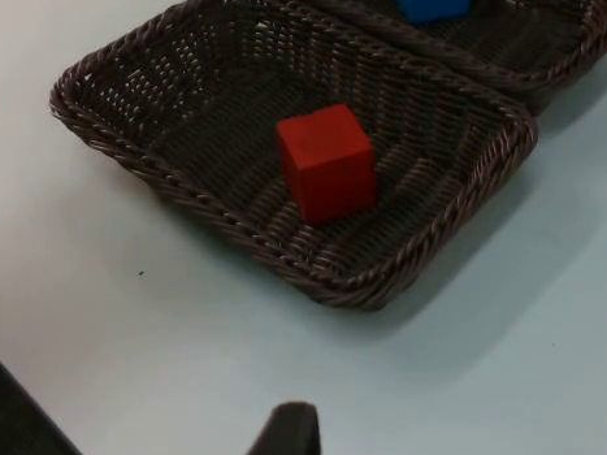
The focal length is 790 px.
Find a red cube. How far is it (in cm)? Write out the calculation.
Pixel: (324, 143)
Edges: (312, 113), (344, 214)
Size in pixels = √((344 - 312)² + (214 - 113)²) = 106 px
Actual size ≈ 6.7 cm
Distance from the camera = focal length × actual size / size in pixels = 790 × 6.7 / 106 = 49.9 cm
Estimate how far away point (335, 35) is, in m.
0.57
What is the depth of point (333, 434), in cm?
42.2
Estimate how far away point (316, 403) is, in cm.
43.5
